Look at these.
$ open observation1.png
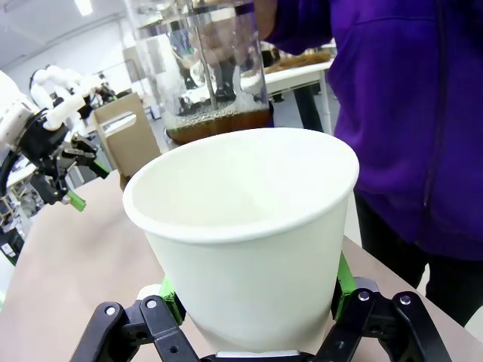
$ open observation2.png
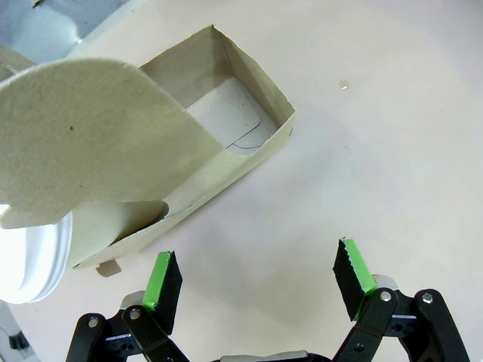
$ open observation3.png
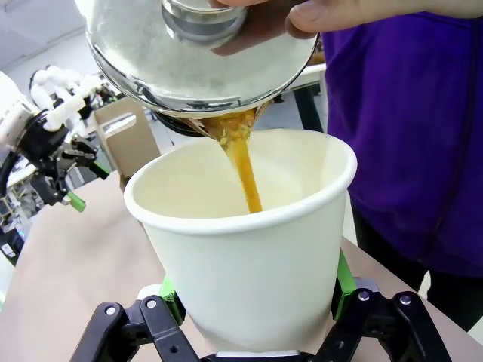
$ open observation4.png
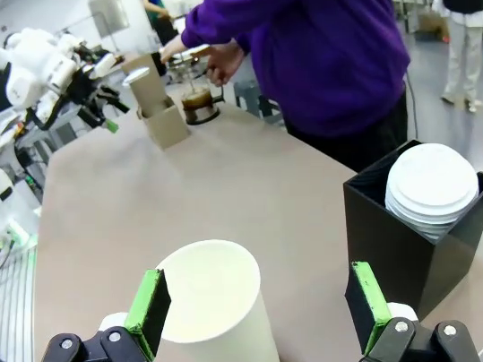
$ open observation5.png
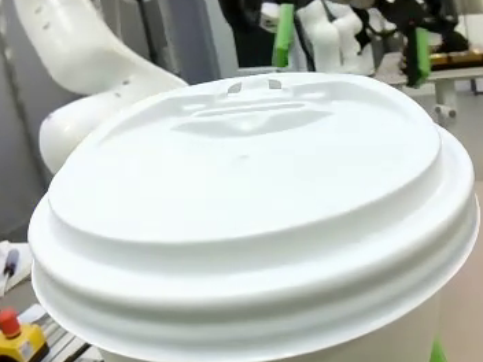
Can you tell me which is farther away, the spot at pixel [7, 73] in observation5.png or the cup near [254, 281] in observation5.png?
the spot at pixel [7, 73] in observation5.png
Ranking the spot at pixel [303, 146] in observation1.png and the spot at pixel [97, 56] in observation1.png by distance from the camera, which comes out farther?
the spot at pixel [97, 56] in observation1.png
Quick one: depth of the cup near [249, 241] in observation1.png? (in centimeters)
~6.7 centimeters
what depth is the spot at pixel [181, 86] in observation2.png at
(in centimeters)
~21.8 centimeters
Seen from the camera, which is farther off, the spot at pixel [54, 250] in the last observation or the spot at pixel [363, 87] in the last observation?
the spot at pixel [363, 87] in the last observation
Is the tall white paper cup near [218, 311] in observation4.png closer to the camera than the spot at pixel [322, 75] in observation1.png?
yes
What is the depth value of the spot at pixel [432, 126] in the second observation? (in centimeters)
~21.9 centimeters
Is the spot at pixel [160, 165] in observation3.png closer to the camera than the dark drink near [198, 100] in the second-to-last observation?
yes
